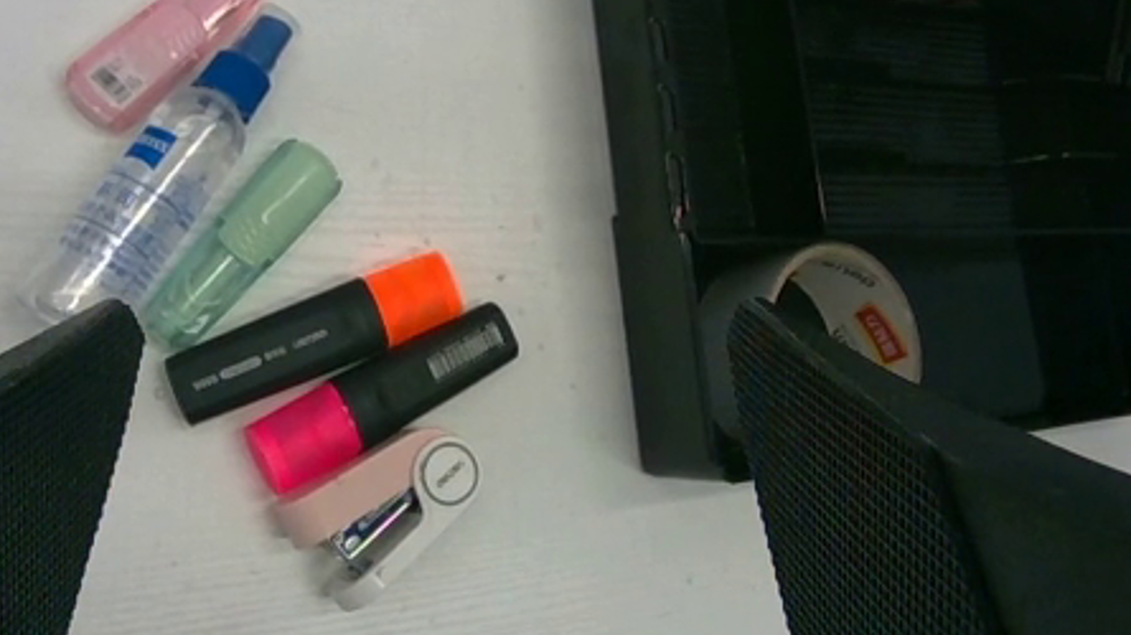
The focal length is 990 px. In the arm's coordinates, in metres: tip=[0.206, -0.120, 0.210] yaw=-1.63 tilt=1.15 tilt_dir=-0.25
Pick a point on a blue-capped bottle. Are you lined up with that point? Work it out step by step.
Blue-capped bottle: pixel (118, 242)
Going straight down, the gripper lands at: (194, 433)
Offset right in the image ≈ -0.032 m
Offset up in the image ≈ 0.055 m
Image right, in the arm's axes = (cos(yaw), sin(yaw)) = (cos(-1.63), sin(-1.63)) = (-0.059, -0.998)
Image up, in the arm's axes = (-sin(yaw), cos(yaw)) = (0.998, -0.059)
Move = offset right × image right + offset up × image up = -0.032 × (-0.059, -0.998) + 0.055 × (0.998, -0.059) = (0.057, 0.029) m
New position = tip + move = (0.206, -0.120) + (0.057, 0.029) = (0.263, -0.091) m
Distance to move = √(0.057² + 0.029²) = 0.064 m
Lined up (within 0.02 m)? 0.064 ≥ 0.02, so no
